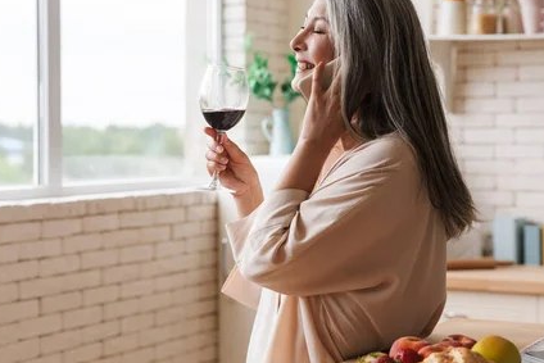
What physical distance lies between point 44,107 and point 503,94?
2.08 meters

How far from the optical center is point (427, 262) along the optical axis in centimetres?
215

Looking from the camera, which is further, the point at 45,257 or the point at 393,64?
the point at 45,257

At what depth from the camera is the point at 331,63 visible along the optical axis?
7.07 ft

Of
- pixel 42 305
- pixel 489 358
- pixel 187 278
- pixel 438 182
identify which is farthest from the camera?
pixel 187 278

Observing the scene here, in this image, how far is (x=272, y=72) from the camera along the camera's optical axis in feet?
17.1

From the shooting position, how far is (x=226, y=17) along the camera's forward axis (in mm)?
5071

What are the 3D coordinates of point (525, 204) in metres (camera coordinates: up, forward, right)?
(-0.11, 4.76, 1.16)

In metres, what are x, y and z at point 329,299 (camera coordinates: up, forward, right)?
(-0.24, 2.09, 0.11)

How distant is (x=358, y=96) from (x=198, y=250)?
2685mm

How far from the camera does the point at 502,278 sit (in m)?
4.14

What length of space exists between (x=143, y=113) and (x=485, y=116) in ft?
5.16

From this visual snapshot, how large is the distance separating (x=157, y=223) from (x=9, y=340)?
37.2 inches

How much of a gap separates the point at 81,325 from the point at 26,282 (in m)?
0.36

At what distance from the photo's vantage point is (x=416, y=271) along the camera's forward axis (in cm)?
213

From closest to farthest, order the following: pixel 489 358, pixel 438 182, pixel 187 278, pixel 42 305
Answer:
pixel 489 358 < pixel 438 182 < pixel 42 305 < pixel 187 278

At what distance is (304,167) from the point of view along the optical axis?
6.96 ft

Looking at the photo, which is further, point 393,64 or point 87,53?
point 87,53

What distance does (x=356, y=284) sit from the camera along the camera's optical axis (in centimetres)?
204

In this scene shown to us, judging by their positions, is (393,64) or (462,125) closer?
(393,64)

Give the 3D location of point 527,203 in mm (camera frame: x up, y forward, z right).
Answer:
(-99, 4755, 1165)

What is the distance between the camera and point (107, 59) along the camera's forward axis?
4.47m

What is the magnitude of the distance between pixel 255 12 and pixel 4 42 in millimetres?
1518
